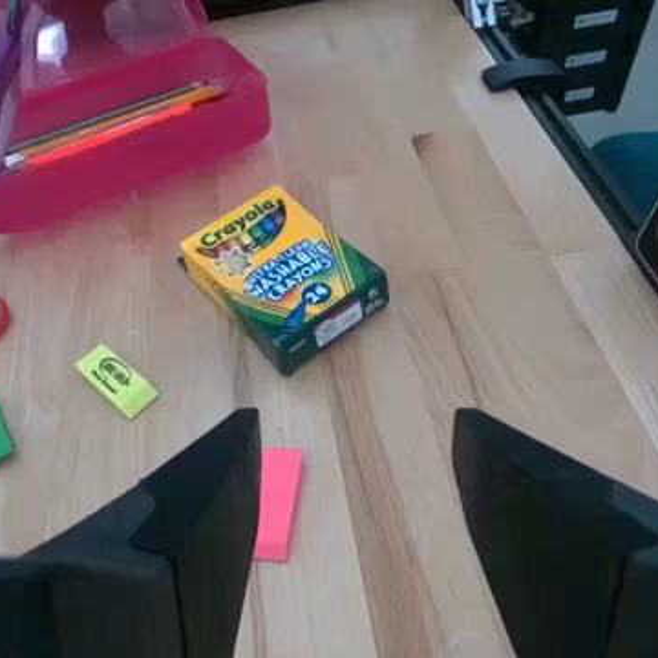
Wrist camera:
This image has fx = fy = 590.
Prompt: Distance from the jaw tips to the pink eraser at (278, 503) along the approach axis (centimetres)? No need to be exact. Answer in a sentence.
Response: Moving straight along its axis, the tool tip reaches the level of the pink eraser at (278, 503) after 12 centimetres.

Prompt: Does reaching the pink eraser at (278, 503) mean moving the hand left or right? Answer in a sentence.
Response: The pink eraser at (278, 503) is positioned to the gripper's left.

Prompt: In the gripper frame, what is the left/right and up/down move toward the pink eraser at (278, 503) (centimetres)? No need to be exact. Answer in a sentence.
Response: The sideways and vertical offset from the gripper's axis to the pink eraser at (278, 503) is 2 centimetres to the left and 10 centimetres down.

